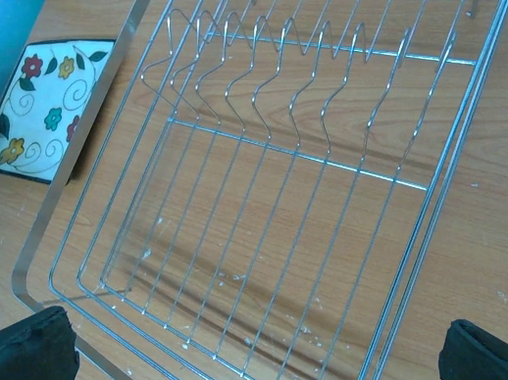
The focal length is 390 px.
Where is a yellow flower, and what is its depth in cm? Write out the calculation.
Pixel: (8, 156)
Opposite edges: (2, 163), (22, 138)
Apparent size = √((22 − 2)² + (163 − 138)²) = 32 px
Physical size ≈ 4.7 cm
Depth = focal length × physical size / apparent size = 390 × 4.7 / 32 = 57.3 cm
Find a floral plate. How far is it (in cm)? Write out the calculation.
Pixel: (56, 73)
Opposite edges: (11, 174), (72, 40)
Apparent size = √((72 − 11)² + (174 − 40)²) = 147 px
Physical size ≈ 21.2 cm
Depth = focal length × physical size / apparent size = 390 × 21.2 / 147 = 56.2 cm
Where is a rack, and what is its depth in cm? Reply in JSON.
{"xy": [224, 237], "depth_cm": 38.5}
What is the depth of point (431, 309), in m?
0.291
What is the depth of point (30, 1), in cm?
70.4
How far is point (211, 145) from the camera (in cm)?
42.1
